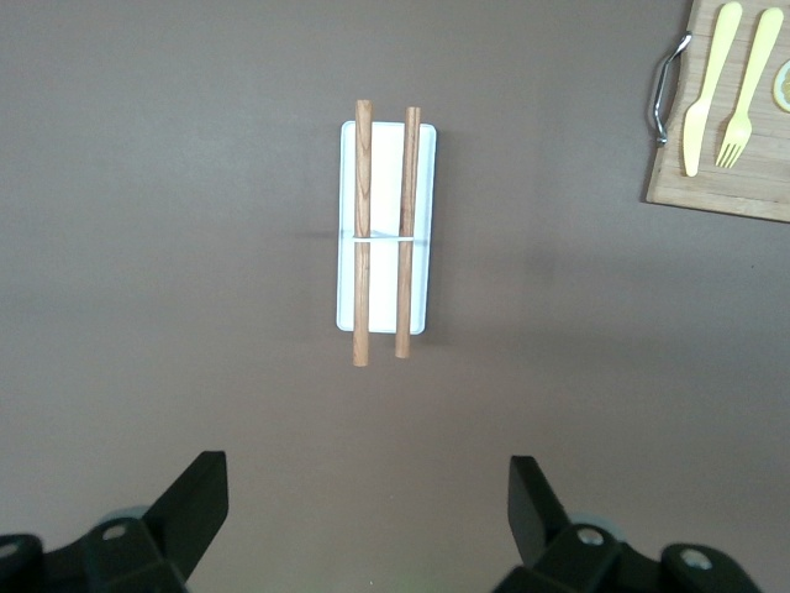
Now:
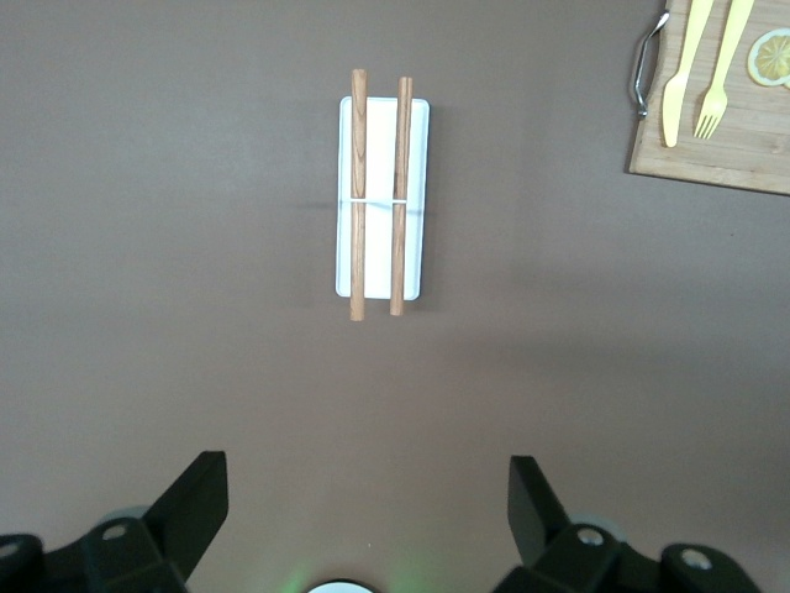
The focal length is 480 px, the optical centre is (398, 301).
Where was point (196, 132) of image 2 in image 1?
[188, 157]
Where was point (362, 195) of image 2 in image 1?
[366, 235]
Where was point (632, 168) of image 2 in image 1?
[650, 197]
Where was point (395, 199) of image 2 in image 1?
[401, 236]
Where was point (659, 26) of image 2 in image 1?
[681, 49]
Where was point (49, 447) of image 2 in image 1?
[34, 485]
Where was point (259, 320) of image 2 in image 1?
[256, 354]
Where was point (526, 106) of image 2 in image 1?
[539, 132]
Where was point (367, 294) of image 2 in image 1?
[371, 332]
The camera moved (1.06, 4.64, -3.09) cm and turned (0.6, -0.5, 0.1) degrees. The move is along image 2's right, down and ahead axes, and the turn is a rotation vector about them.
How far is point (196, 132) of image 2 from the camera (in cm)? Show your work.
Match in image 1: (188, 157)
Lens distortion: small
Corrected for the turn = (188, 157) rotated by (-0.6, 0.5, -0.1) degrees = (193, 163)
Parallax in y = 163 − 132 = 31 px
Pixels from centre = 163 − 301 = -138 px
Depth = (focal length × move down − pixels from centre × move ahead) ÷ parallax = (480 × 4.64 − (-138) × (-3.09)) ÷ 31 = (2227.2 − 426.42) ÷ 31 = 1800.78 ÷ 31 = 58.1 cm
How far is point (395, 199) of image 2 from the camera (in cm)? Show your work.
Match in image 1: (401, 236)
Lens distortion: small
Corrected for the turn = (401, 236) rotated by (-0.6, 0.5, -0.1) degrees = (405, 241)
Parallax in y = 241 − 199 = 42 px
Pixels from centre = 241 − 301 = -60 px
Depth = (focal length × move down − pixels from centre × move ahead) ÷ parallax = (480 × 4.64 − (-60) × (-3.09)) ÷ 42 = (2227.2 − 185.4) ÷ 42 = 2041.8 ÷ 42 = 48.6 cm
